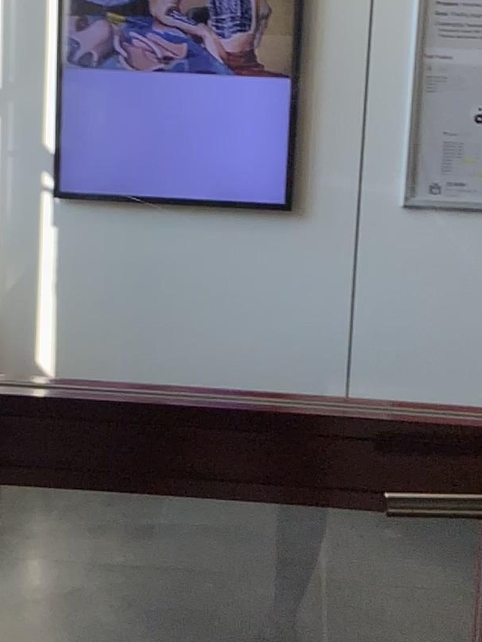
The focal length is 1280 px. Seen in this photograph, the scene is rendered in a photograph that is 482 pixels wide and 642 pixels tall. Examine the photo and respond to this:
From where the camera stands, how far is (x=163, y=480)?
1.25 m

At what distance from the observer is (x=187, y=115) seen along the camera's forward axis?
3.78 meters

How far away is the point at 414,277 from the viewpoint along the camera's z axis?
3925 millimetres

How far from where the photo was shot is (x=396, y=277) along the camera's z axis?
3.93 metres

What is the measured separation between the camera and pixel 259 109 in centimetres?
379

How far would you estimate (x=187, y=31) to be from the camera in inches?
149

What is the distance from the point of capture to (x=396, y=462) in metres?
1.21

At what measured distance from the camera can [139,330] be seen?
3.99 metres

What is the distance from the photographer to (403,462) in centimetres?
121
